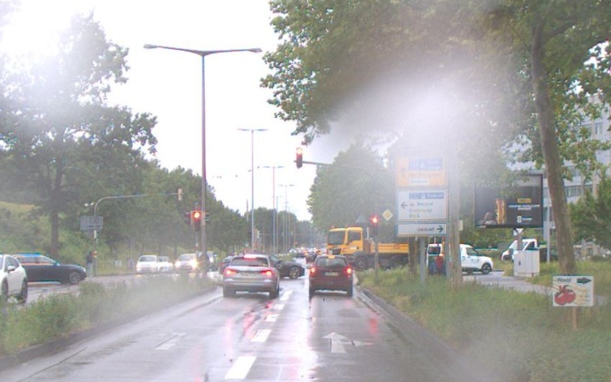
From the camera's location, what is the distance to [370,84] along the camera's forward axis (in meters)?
36.2

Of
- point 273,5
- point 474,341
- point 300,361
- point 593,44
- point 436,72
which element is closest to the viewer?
point 474,341

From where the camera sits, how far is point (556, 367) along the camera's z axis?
1037cm

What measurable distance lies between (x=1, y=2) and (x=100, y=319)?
17573mm

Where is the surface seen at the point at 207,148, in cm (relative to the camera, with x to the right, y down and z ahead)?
(-442, -182, 5338)

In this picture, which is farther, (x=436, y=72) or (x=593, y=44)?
(x=436, y=72)

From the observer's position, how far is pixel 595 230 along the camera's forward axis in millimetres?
44462

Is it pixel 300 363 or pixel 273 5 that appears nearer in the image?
pixel 273 5

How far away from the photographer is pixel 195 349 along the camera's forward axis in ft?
59.4

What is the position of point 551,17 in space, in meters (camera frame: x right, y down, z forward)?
(3.50, -2.35, 16.64)

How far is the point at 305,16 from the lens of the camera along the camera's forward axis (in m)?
33.8

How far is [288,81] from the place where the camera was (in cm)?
4645

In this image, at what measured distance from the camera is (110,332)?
22.2 metres

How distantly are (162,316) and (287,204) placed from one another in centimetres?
1757

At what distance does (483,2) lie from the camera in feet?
62.7

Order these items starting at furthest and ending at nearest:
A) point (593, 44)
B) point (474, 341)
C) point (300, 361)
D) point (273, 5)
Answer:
point (300, 361)
point (273, 5)
point (593, 44)
point (474, 341)

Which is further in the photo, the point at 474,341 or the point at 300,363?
the point at 300,363

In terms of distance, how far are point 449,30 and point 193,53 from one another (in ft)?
78.5

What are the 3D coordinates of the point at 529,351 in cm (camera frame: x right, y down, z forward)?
(244, 166, 1257)

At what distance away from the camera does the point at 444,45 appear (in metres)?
29.4

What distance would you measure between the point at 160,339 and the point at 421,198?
25123mm

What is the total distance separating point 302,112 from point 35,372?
30.9m

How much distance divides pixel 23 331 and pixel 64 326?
1.83 metres
